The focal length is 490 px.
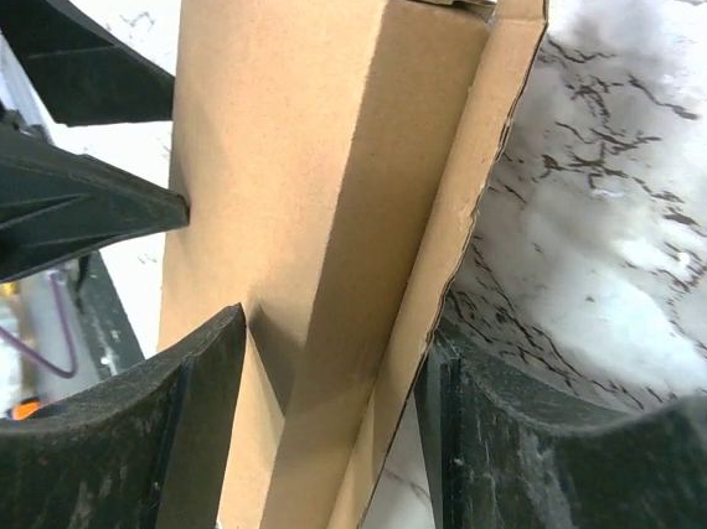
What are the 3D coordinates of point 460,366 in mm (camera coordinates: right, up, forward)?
(21, -20, 96)

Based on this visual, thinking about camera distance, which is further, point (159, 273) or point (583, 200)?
point (159, 273)

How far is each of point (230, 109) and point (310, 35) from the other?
0.052 metres

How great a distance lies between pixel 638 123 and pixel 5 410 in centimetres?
93.7

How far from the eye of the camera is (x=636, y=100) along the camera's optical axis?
0.106m

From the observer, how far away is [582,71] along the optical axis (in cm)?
11.3

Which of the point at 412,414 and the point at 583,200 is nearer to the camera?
the point at 583,200

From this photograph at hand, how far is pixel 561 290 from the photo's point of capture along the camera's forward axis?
125mm

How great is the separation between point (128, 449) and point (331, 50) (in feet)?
0.276

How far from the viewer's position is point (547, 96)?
0.120 m

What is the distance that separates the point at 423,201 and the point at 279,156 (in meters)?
0.041

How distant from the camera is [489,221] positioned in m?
0.138

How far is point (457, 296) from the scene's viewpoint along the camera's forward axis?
0.491 feet

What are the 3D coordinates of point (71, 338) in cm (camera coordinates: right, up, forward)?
(-32.0, -8.4, 54.8)

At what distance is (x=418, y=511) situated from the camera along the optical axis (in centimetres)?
17.6

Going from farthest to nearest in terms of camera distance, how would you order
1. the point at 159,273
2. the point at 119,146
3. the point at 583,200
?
the point at 119,146
the point at 159,273
the point at 583,200

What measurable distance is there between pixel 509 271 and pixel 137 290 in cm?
31.2

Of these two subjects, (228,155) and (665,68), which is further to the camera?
(228,155)

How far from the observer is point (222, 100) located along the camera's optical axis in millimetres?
158

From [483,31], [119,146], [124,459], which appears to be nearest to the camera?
[124,459]

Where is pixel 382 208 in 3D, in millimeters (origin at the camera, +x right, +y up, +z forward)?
(6, 13, 109)

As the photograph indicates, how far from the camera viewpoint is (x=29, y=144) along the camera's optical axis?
0.522 ft

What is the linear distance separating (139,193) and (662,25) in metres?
0.167
